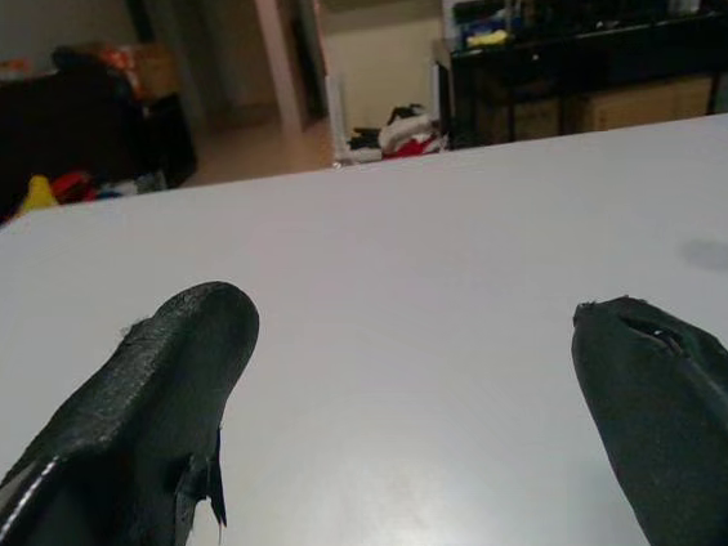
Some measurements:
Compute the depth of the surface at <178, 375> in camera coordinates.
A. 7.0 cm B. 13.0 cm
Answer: A.
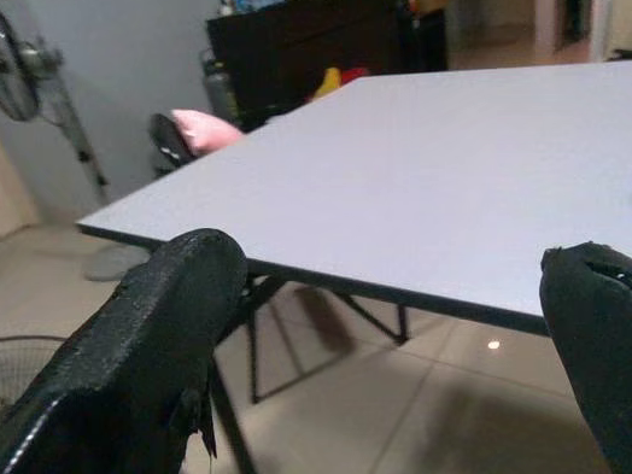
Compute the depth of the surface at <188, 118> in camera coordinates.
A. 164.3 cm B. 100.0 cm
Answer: B.
